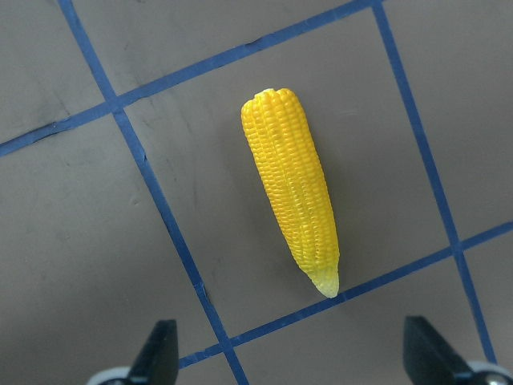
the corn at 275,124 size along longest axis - 18.3 cm
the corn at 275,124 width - 4.8 cm
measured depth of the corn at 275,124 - 28.1 cm
